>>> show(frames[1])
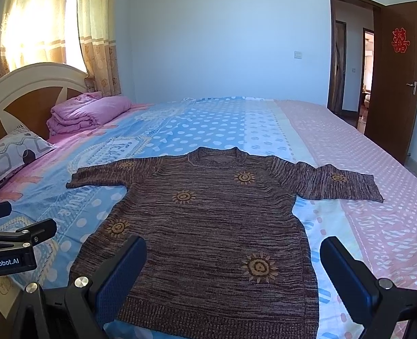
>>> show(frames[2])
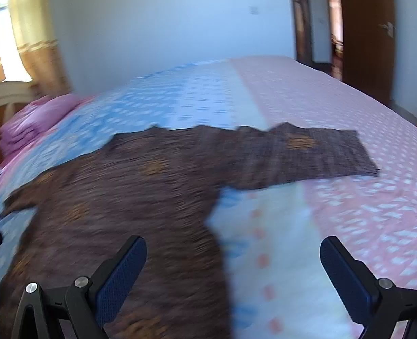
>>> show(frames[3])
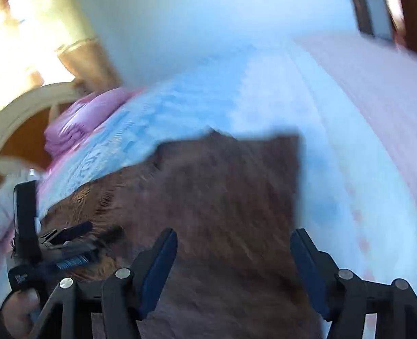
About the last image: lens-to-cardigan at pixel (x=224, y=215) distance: 0.22 m.
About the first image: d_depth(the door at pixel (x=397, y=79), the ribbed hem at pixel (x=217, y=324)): 1.28 m.
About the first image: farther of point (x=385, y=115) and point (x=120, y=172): Point (x=385, y=115).
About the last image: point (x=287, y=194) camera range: 0.20 m.
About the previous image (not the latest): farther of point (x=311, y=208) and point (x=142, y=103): Point (x=142, y=103).
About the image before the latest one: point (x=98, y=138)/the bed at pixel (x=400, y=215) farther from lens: Point (x=98, y=138).
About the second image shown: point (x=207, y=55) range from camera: 2.00 m.
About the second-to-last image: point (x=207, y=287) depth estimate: 0.17 m.
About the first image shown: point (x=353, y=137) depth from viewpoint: 0.75 m.
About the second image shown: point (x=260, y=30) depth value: 1.83 m.
